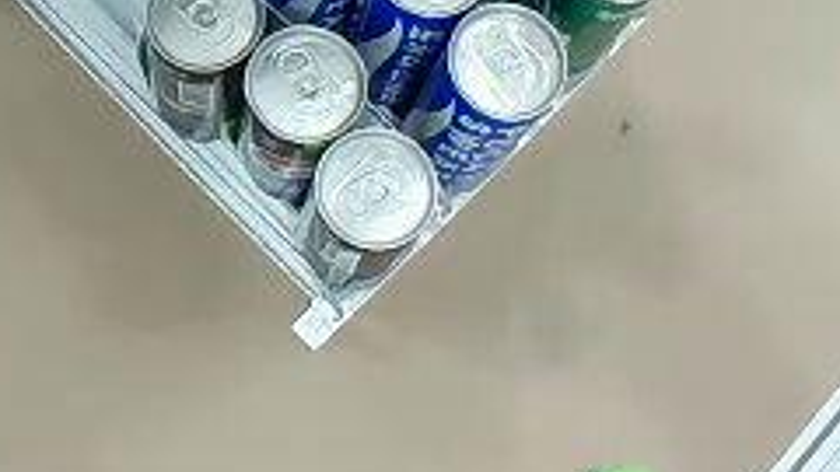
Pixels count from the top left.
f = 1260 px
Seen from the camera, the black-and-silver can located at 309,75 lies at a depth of 20.8 inches.
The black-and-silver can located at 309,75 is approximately 1.8 inches in width.
